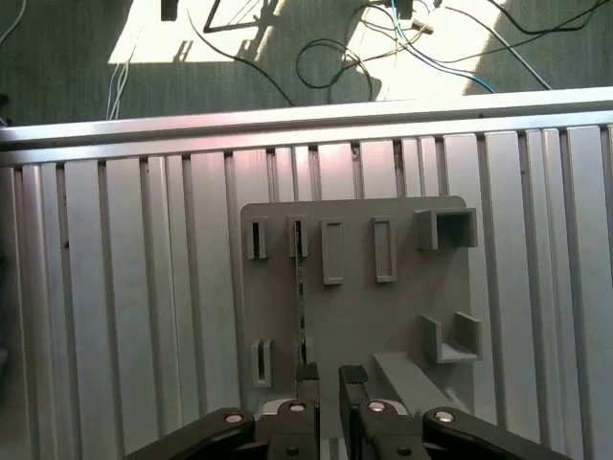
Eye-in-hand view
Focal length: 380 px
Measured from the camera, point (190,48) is 120 centimeters away.
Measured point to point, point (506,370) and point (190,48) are 124 centimeters apart.
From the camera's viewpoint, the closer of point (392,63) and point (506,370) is point (506,370).
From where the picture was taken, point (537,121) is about 36 centimeters away.
